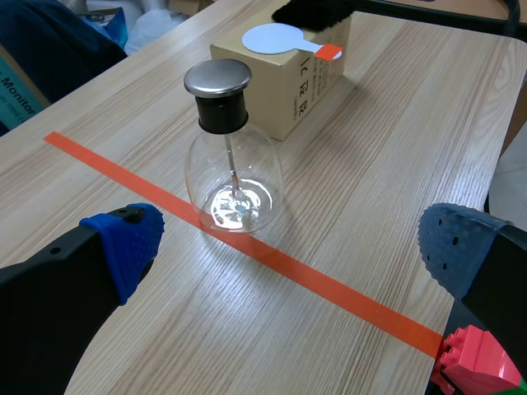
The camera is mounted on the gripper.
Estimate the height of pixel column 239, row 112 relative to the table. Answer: 0.126 m.
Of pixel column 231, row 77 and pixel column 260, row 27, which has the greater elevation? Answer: Pixel column 231, row 77.
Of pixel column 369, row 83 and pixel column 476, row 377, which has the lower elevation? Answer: Pixel column 369, row 83.
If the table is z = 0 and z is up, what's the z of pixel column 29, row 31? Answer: 0.069 m.
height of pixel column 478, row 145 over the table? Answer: 0.000 m.
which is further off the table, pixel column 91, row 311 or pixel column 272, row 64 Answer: Pixel column 91, row 311.
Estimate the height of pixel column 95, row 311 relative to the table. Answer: 0.199 m.
